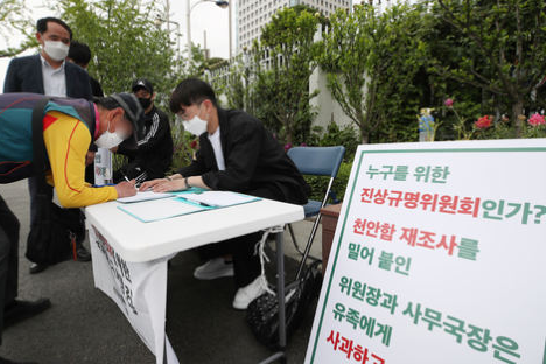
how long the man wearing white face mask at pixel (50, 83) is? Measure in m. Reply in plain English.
In real life, the man wearing white face mask at pixel (50, 83) is about 1.7 meters long.
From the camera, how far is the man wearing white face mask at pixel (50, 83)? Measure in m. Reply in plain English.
The man wearing white face mask at pixel (50, 83) sits 2.3 meters from the camera.
